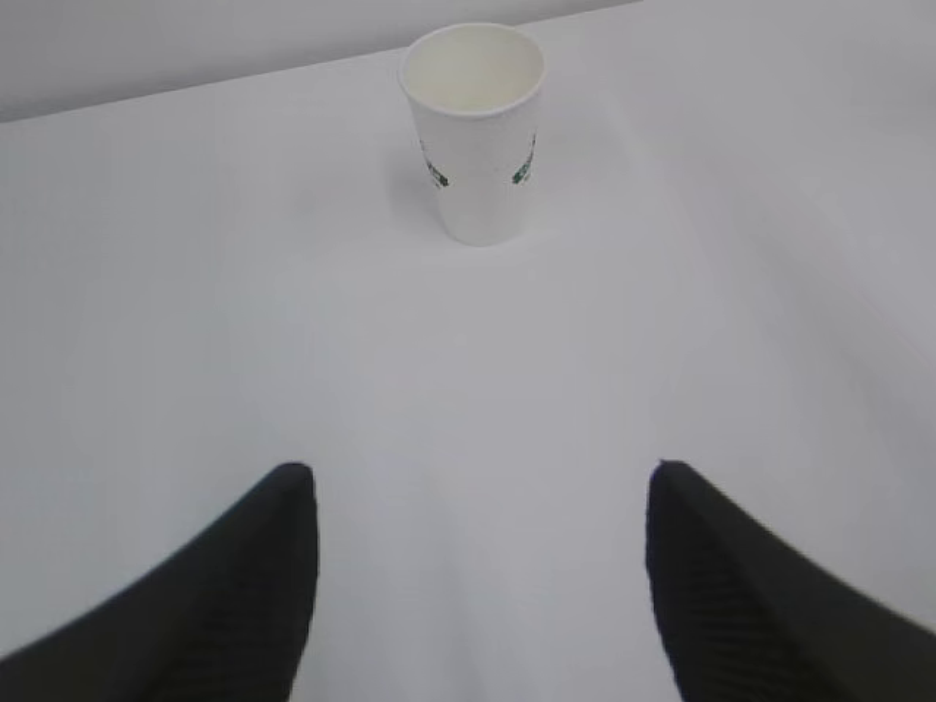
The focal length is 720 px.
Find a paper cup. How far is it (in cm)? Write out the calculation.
Location: (476, 130)
Endpoints: (422, 150), (536, 115)
Size in pixels = √((536 - 422)² + (150 - 115)²) = 119 px
Actual size ≈ 7.1 cm
Distance from the camera = focal length × actual size / size in pixels = 720 × 7.1 / 119 = 43.0 cm
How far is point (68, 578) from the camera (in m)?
0.363
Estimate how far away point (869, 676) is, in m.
0.064
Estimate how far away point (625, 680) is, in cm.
31.5
